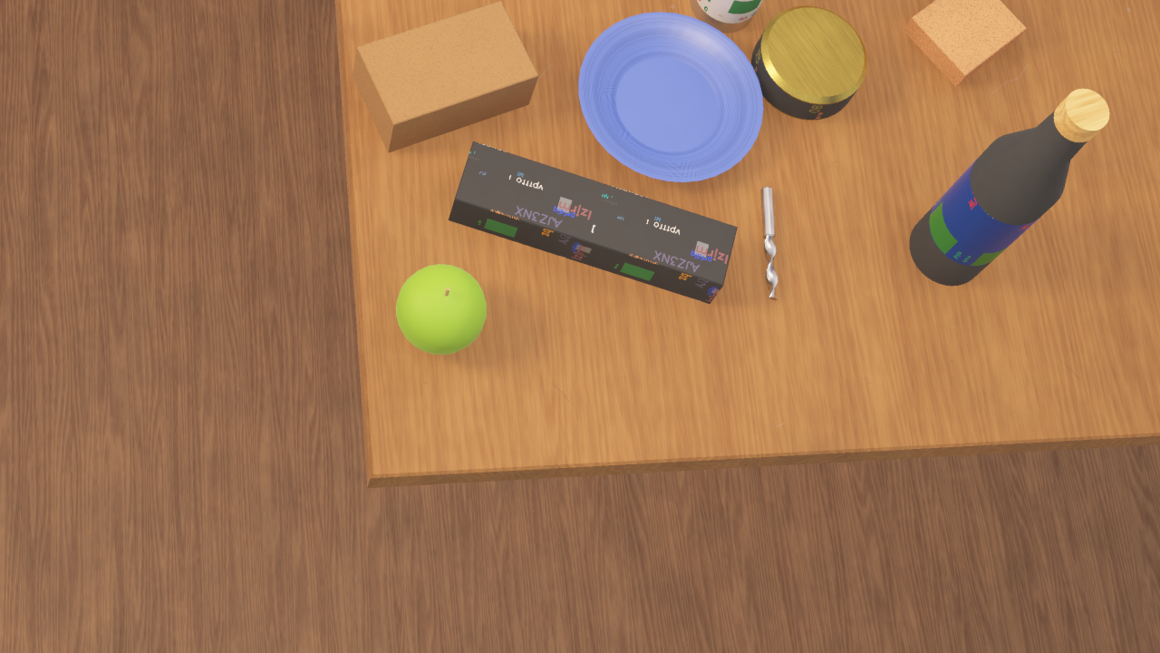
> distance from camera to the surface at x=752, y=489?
Around 2.2m.
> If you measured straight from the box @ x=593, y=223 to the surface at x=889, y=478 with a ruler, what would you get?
Estimated: 1.1m.
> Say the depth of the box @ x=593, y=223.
1.2m.
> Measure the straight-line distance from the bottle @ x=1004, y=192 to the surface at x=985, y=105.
Best guess: 0.2m.
